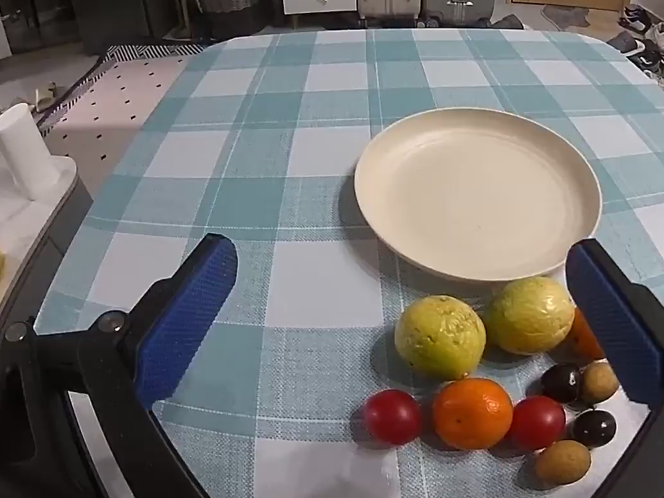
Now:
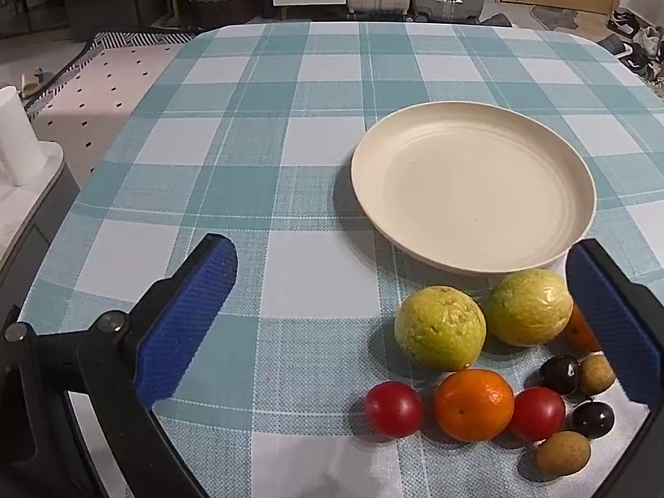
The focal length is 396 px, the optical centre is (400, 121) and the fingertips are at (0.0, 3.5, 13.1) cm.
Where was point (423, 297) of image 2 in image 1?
[421, 306]
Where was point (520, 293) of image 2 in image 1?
[519, 302]
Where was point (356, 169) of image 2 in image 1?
[359, 179]
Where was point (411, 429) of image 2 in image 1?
[410, 437]
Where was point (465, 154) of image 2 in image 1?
[469, 161]
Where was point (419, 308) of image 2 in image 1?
[417, 318]
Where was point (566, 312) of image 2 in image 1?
[567, 320]
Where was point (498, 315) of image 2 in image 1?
[498, 324]
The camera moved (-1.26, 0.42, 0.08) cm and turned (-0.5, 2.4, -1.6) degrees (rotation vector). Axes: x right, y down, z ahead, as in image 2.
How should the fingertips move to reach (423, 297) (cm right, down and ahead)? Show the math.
In image 1: (421, 306)
Lens distortion: noticeable, but triangulation still works here
Without the rotation = (421, 306) rotated by (0.5, -2.4, 1.6) degrees = (399, 302)
Shift in x = 399 - 423 = -24 px
Pixels from centre = 399 - 400 = -1 px
Depth = (focal length × move right - pixels from centre × move ahead) / shift = (396 × (-1.26) - (-1) × 0.08) / (-24) = (-498.96 - (-0.08)) / (-24) = -498.88 / (-24) = 20.8 cm
Right of the camera ≈ 1.3 cm
Down from the camera ≈ 9.9 cm
From the fingertips = (right, down, depth) - fingertips = (1.3, 9.9, 20.8) - (0.0, 3.5, 13.1) = (1.3, 6.4, 7.7) cm
Between the fingers? no
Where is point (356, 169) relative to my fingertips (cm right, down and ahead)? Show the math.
In image 1: (359, 179)
Lens distortion: small
Without the rotation = (359, 179) rotated by (0.5, -2.4, 1.6) degrees = (341, 174)
Shift in x = 341 - 356 = -15 px
Pixels from centre = 341 - 400 = -59 px
Depth = (focal length × move right - pixels from centre × move ahead) / shift = (396 × (-1.26) - (-59) × 0.08) / (-15) = (-498.96 - (-4.72)) / (-15) = -494.24 / (-15) = 32.9 cm
Right of the camera = (x - centre x) × depth / focal length = (356 - 400) × 32.9 / 396 = -3.7 cm
Down from the camera = (y - centre y) × depth / focal length = (169 - 121) × 32.9 / 396 = 4.0 cm
From the fingertips = (right, down, depth) - fingertips = (-3.7, 4.0, 32.9) - (0.0, 3.5, 13.1) = (-3.7, 0.5, 19.8) cm
Between the fingers? no
